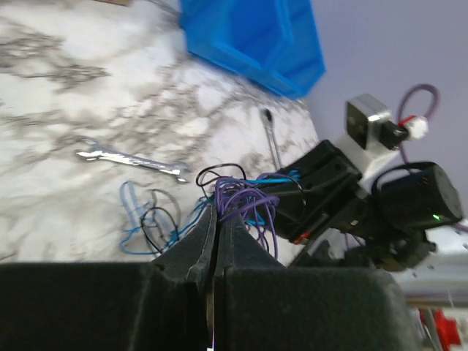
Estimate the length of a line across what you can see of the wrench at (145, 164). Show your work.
Actual size ≈ 12.5 cm
Edges: (89, 149), (184, 175)
Size in pixels = √((184 − 89)² + (175 − 149)²) = 98 px
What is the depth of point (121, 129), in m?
0.339
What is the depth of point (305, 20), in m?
0.654
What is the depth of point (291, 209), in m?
0.287
